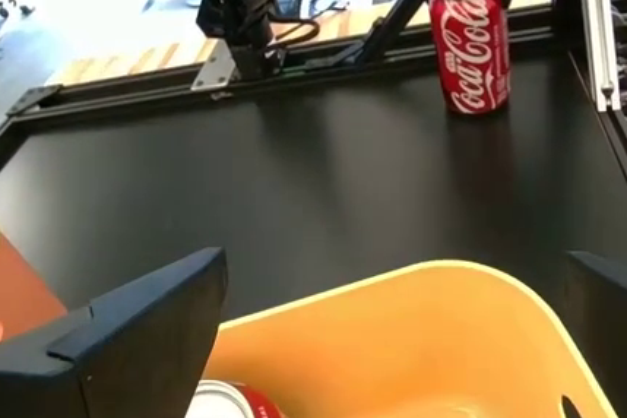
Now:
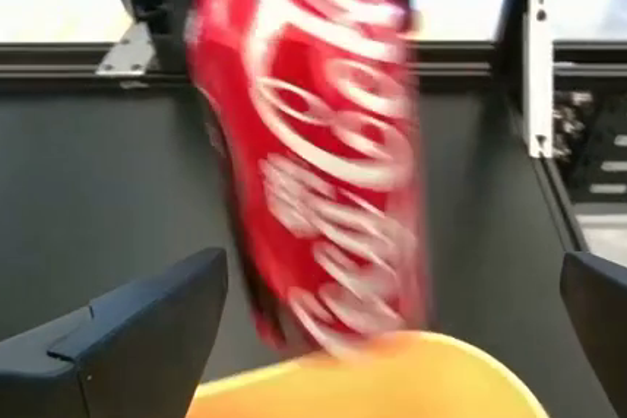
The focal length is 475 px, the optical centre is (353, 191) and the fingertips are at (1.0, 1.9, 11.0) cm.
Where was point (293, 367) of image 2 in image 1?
[345, 289]
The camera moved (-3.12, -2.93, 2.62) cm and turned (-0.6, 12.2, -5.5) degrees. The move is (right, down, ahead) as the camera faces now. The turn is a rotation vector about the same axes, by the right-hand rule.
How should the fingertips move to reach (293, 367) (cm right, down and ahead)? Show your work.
Match in image 1: (345, 289)
Lens distortion: small
With the camera's turn undone = (345, 289) rotated by (0.6, -12.2, 5.5) degrees = (233, 280)
Shift in y = 280 - 367 = -87 px
Pixels from centre = 280 - 191 = 89 px
Depth = (focal length × move down - pixels from centre × move ahead) / shift = (475 × (-2.93) - 89 × 2.62) / (-87) = (-1391.75 - 233.18) / (-87) = -1624.93 / (-87) = 18.7 cm
Right of the camera = (x - centre x) × depth / focal length = (293 - 353) × 18.7 / 475 = -2.4 cm
Down from the camera = (y - centre y) × depth / focal length = (367 - 191) × 18.7 / 475 = 6.9 cm
From the fingertips = (right, down, depth) - fingertips = (-2.4, 6.9, 18.7) - (1.0, 1.9, 11.0) = (-3.4, 5.0, 7.7) cm
Would closing now pinch that exact spot? no
